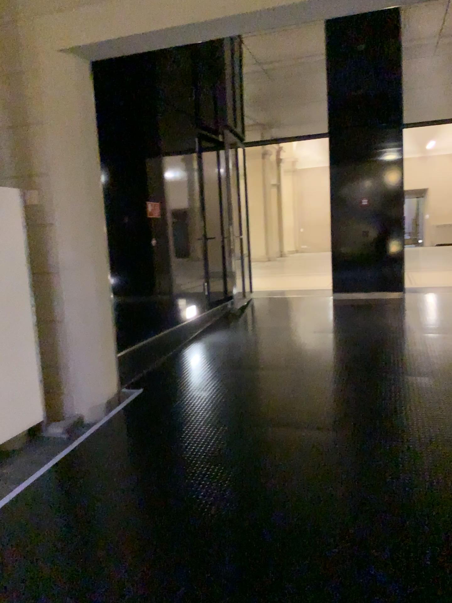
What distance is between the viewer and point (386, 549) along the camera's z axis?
219 cm

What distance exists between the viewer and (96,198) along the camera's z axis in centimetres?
414

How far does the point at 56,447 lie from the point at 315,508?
201cm

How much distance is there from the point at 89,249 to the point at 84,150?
31.4 inches

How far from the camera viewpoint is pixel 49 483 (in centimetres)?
303

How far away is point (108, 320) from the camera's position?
422 centimetres

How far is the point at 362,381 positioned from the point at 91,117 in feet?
10.3

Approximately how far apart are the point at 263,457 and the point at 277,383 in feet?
4.13

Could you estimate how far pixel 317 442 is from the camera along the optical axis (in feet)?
10.6

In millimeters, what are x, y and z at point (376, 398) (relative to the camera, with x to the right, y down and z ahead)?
(1176, 799, 3883)

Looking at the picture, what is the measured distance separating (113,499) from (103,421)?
4.30 feet

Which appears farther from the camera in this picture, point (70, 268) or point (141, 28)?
point (70, 268)

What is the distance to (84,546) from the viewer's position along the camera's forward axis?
236 centimetres

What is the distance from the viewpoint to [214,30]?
350 centimetres

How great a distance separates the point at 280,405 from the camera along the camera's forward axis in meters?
3.84

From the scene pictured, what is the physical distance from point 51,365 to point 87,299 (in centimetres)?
66

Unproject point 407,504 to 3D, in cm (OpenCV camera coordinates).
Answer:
(91, 104, 250)

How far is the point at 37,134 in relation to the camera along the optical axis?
4.03 meters

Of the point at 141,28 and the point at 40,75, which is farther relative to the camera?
the point at 40,75

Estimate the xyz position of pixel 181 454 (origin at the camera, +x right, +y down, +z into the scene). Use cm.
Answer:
(-28, 102, 319)
